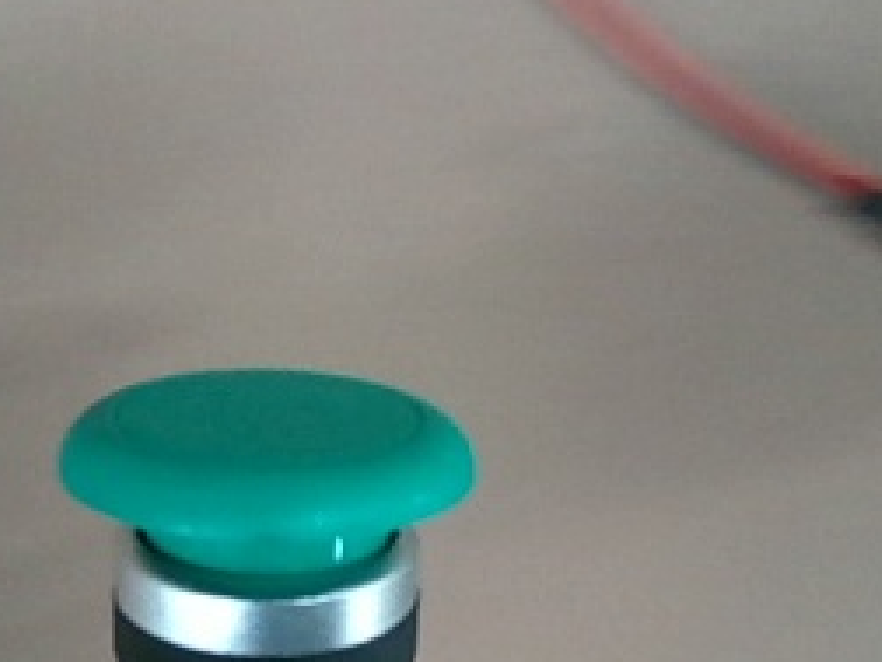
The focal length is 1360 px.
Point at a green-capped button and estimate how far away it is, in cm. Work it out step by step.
Pixel: (264, 467)
Edge pixels: (61, 472), (477, 472)
Apparent size = 477 - 61 = 416 px
Actual size: about 3.7 cm
Depth = focal length * actual size / apparent size = 1360 * 3.7 / 416 = 12.1 cm
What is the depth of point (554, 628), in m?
0.28
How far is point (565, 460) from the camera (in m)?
0.26
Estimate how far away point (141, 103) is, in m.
0.23
